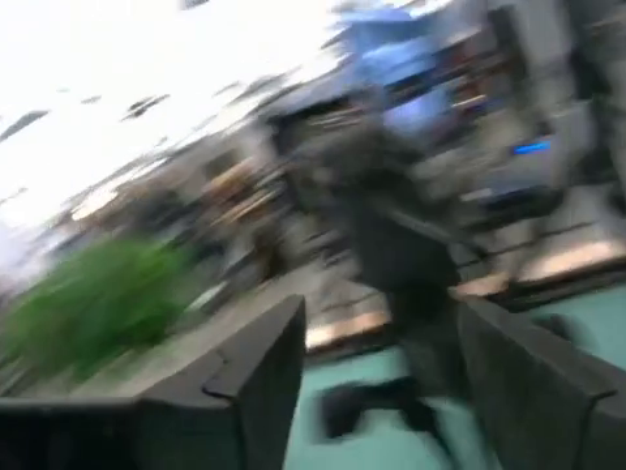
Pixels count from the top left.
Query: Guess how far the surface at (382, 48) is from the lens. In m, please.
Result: 1.08
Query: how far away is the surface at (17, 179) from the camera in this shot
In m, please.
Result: 4.00
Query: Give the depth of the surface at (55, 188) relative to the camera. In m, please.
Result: 4.06
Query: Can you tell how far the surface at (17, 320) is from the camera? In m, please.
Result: 0.48
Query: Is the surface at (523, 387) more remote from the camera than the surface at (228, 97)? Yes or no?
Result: No.
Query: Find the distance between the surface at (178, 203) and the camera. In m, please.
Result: 4.22
